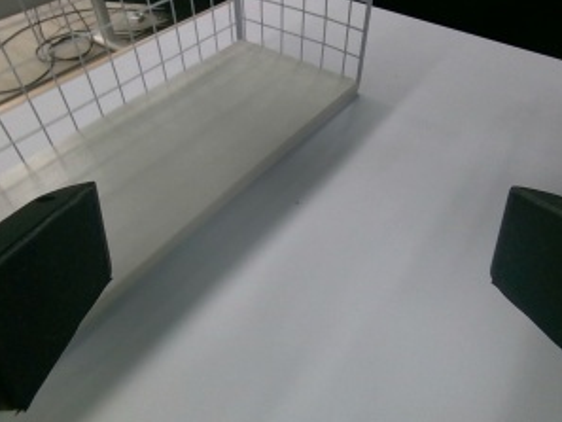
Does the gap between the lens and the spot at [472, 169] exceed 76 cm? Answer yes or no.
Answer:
No.
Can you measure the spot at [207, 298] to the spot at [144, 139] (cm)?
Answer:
Roughly 15.6 cm in a straight line.
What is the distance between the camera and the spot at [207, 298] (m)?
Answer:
0.258 m or so.
